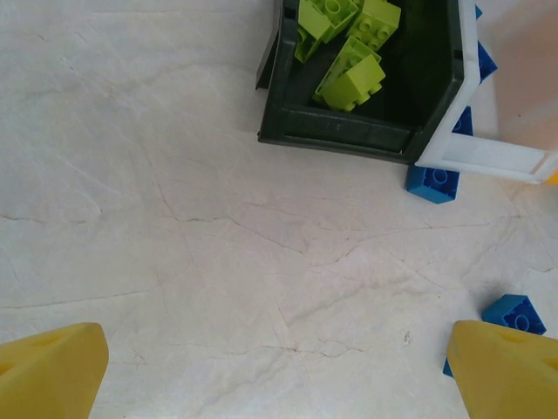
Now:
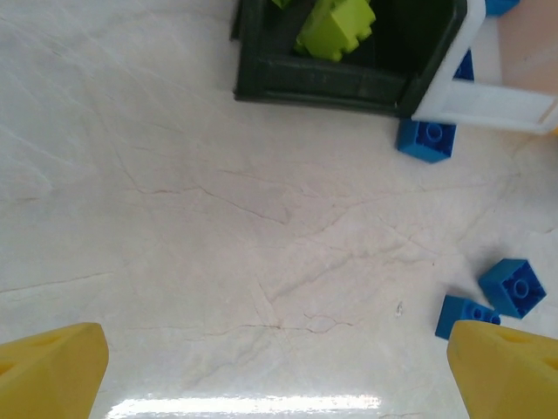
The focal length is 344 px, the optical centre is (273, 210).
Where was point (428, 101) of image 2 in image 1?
[430, 150]
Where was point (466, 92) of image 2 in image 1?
[465, 144]
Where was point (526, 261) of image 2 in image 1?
[526, 297]
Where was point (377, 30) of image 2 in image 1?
[389, 84]
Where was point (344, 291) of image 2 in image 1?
[356, 319]
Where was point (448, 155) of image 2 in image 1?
[453, 197]
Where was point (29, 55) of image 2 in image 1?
[90, 98]
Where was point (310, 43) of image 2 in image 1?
[331, 95]
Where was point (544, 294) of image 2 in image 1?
[544, 330]
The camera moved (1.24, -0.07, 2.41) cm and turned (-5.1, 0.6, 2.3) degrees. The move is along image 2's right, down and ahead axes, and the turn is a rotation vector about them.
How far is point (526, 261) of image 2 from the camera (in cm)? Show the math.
Same point in image 1: (526, 297)
Lens distortion: small
Corrected for the turn = (526, 297) rotated by (5.1, -0.6, -2.3) degrees = (519, 255)
Parallax in x = 519 - 526 = -7 px, too small to triangulate
Depth by eye: about 24.6 cm
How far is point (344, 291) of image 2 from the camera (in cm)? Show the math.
Same point in image 1: (356, 319)
Lens distortion: small
Corrected for the turn = (356, 319) rotated by (5.1, -0.6, -2.3) degrees = (354, 283)
Parallax in x = 354 - 344 = 10 px
Pixels from centre = 354 - 273 = 81 px
Depth = (focal length * move right - pixels from centre * move ahead) / parallax = (344 * 1.24 - 81 * 2.41) / 10 = (426.56 - 195.21) / 10 = 231.35 / 10 = 23.1 cm
